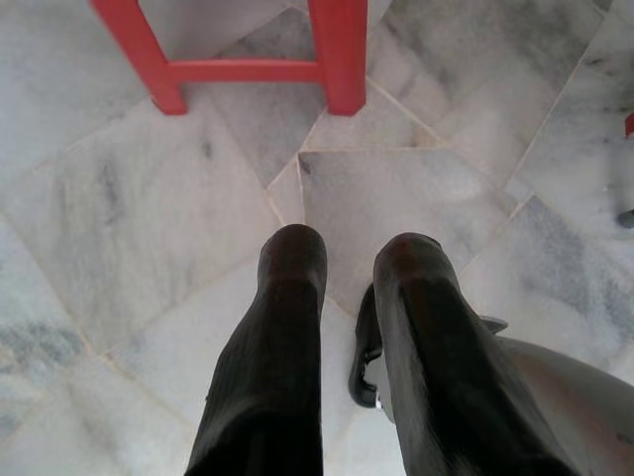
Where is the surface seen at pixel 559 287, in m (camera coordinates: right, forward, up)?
(0.380, 0.640, -0.078)

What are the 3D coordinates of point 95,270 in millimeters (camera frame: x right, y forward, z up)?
(-366, 652, -52)

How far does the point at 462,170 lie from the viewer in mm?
650

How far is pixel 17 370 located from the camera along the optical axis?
25.36 inches

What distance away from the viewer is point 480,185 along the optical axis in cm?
64.9

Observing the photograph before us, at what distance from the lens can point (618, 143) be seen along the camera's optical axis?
0.65 meters

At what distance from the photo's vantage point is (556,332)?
25.06 inches

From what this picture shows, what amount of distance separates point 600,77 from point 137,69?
2.349ft

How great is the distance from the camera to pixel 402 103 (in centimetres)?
65.7

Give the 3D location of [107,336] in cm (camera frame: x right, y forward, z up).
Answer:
(-34.3, 64.5, -15.8)

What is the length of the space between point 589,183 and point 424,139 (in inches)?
10.89

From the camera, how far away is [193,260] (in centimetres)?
65.0

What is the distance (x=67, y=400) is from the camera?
0.64 m

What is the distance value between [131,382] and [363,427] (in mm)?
376

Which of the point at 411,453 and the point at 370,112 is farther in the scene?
the point at 370,112

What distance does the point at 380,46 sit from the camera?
0.66 metres

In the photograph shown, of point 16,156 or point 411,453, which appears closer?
point 411,453

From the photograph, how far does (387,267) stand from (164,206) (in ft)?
2.06

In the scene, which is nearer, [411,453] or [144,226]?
[411,453]

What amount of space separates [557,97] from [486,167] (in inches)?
6.53

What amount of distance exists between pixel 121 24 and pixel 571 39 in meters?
0.68
